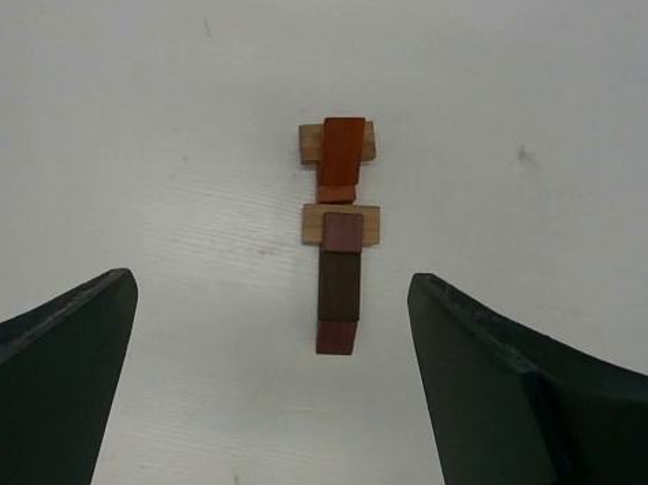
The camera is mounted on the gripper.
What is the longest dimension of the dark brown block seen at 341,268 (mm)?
51mm
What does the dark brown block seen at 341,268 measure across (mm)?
31mm
